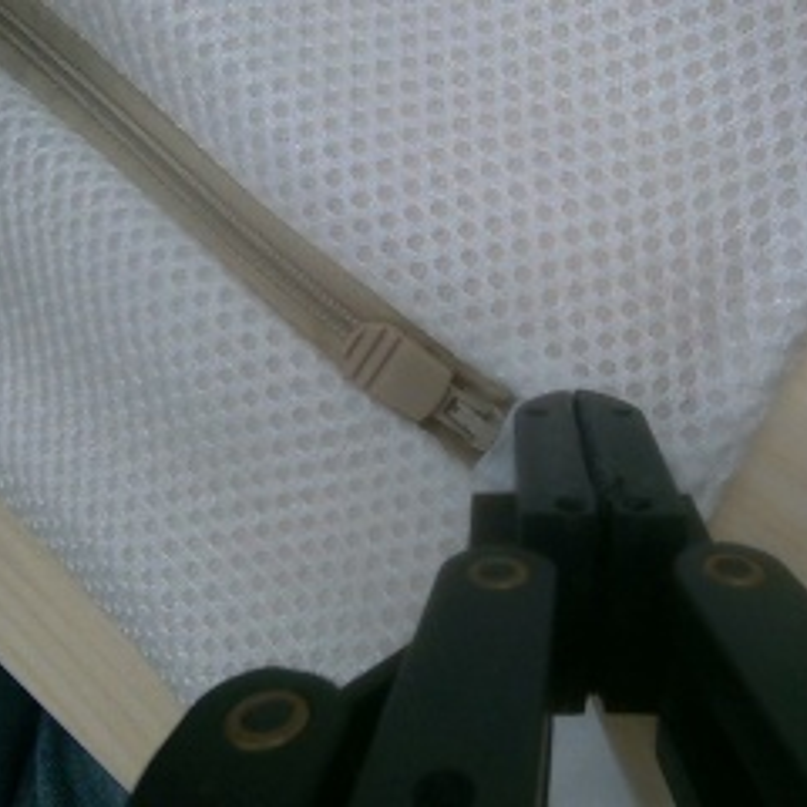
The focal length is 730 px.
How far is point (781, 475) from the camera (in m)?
0.11
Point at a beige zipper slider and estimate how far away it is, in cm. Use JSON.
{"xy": [391, 364], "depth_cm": 11.2}
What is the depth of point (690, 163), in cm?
10.6
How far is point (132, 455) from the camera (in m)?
0.12
